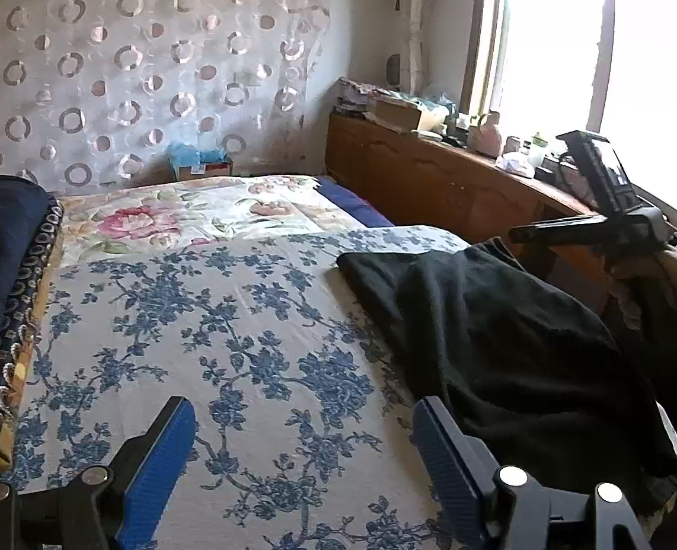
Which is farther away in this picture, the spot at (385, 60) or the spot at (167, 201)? The spot at (385, 60), it's more distant.
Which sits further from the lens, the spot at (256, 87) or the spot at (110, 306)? Farther: the spot at (256, 87)
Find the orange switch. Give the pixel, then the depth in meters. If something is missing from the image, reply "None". None
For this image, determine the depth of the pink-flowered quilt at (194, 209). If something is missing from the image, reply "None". 1.13m from the camera.
